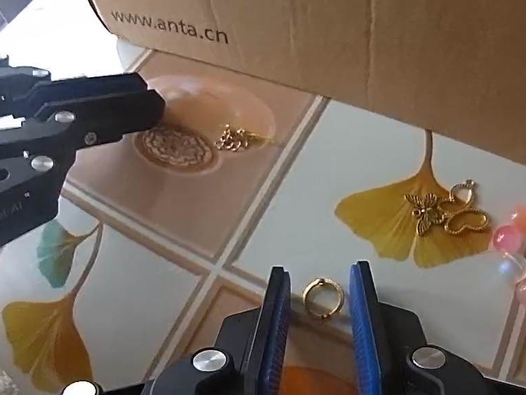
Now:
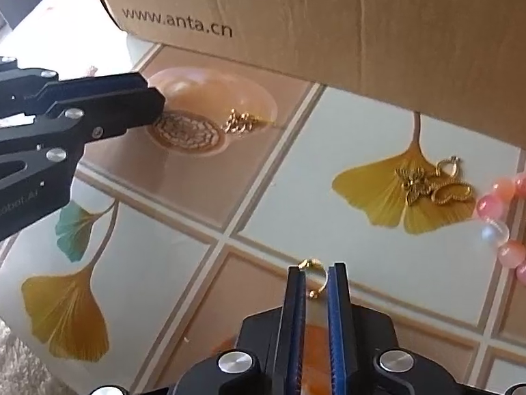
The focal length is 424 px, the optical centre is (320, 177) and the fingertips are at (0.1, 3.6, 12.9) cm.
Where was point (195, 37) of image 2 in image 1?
[187, 43]
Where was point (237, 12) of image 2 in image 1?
[233, 16]
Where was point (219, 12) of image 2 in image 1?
[214, 16]
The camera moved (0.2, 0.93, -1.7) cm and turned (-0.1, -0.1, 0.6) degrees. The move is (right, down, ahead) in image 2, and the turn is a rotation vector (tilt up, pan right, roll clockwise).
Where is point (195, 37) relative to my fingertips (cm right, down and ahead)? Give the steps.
In image 1: (187, 43)
Lens distortion: too large to triangulate
Depth by eye ≈ 19.7 cm
Right of the camera ≈ -6.3 cm
Down from the camera ≈ -7.0 cm
From the fingertips = (right, down, depth) - fingertips = (-6.3, -7.0, 19.7) - (0.1, 3.6, 12.9) = (-6.4, -10.6, 6.8) cm
Between the fingers? no
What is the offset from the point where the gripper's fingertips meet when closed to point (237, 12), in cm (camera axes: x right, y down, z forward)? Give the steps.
In image 1: (233, 16)
Lens distortion: too large to triangulate
Depth by eye ≈ 16.9 cm
Right of the camera ≈ -3.6 cm
Down from the camera ≈ -7.1 cm
From the fingertips = (right, down, depth) - fingertips = (-3.6, -7.1, 16.9) - (0.1, 3.6, 12.9) = (-3.7, -10.7, 4.0) cm
Between the fingers? no
